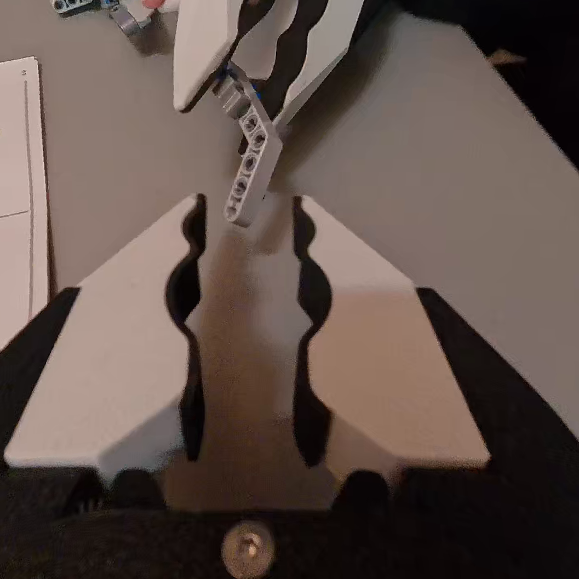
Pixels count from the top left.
Operator: Work out how far the surface at (496,385) is from the camera's viewpoint.
(A) 80 millimeters
(B) 46 millimeters
Robot: A
Operator: Camera distance of the surface at (190,505)?
(A) 148 millimeters
(B) 255 millimeters
Robot: A
Operator: Depth to the surface at (168,425), please.
(A) 70 millimeters
(B) 9 millimeters
(C) 18 millimeters
(D) 36 millimeters
Robot: A
Operator: How far away does the surface at (222,184) sit from the point where this was shot?
(A) 284 millimeters
(B) 411 millimeters
(C) 135 millimeters
(D) 196 millimeters
Robot: D
Operator: How far is the surface at (328,488) from where the picture was taken?
(A) 289 millimeters
(B) 154 millimeters
Robot: B
